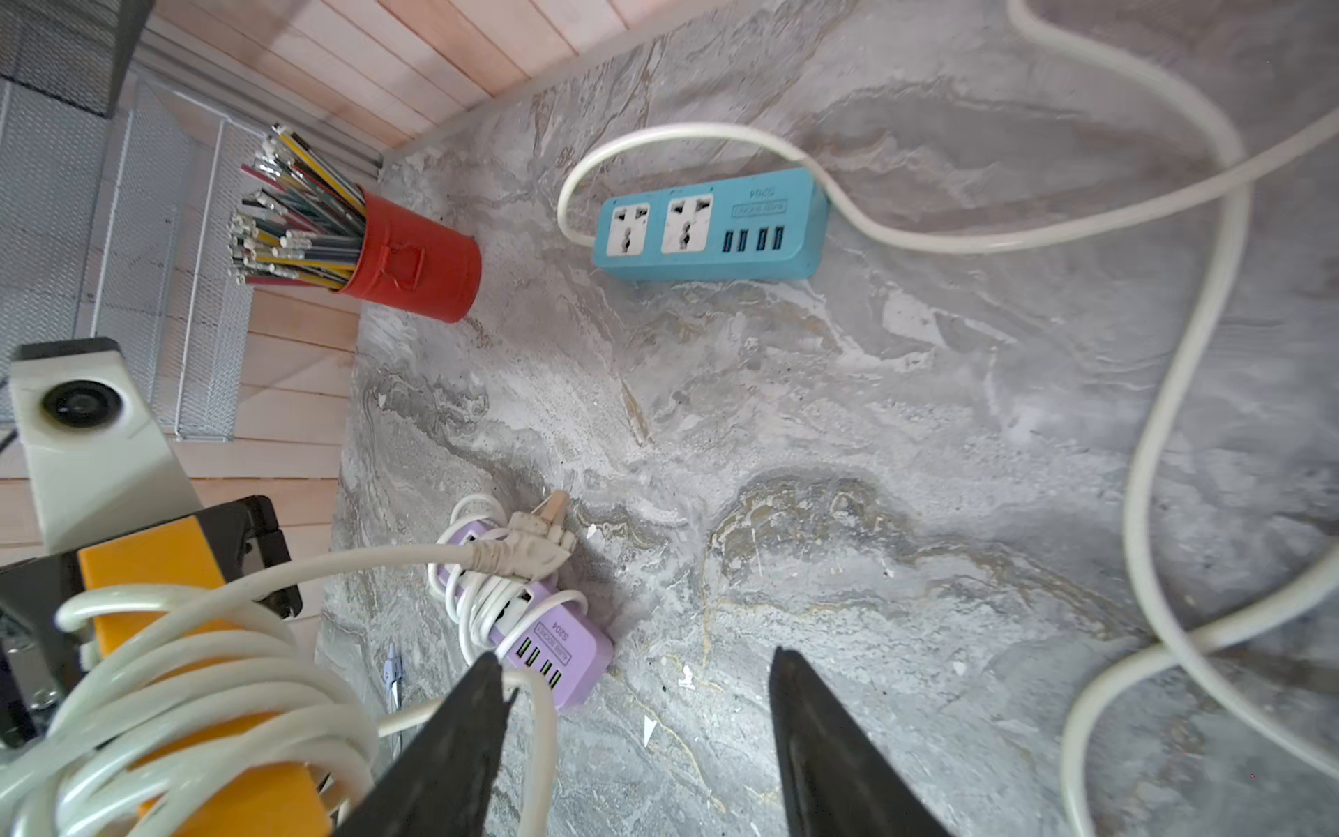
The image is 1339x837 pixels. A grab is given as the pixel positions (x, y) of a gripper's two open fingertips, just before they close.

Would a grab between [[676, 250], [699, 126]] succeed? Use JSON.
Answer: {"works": false, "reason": "finger_hits_object"}

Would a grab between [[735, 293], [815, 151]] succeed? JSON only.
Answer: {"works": true}

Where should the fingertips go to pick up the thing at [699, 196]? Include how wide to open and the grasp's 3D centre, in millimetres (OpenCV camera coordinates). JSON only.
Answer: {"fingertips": [[725, 290], [729, 155]], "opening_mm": 88, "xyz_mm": [57, -120, 315]}

